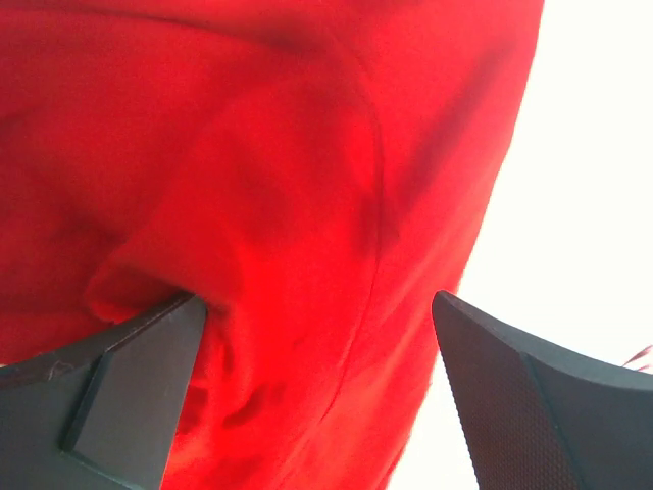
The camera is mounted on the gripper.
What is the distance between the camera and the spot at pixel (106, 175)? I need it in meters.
About 0.107 meters.
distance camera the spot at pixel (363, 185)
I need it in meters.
About 0.139 meters.
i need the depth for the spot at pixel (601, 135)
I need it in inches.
About 8.0 inches.
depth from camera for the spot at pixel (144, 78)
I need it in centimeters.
About 10.1 centimeters.
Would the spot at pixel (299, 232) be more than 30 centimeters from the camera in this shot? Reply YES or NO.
NO.
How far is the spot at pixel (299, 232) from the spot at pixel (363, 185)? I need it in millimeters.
About 28 millimeters.
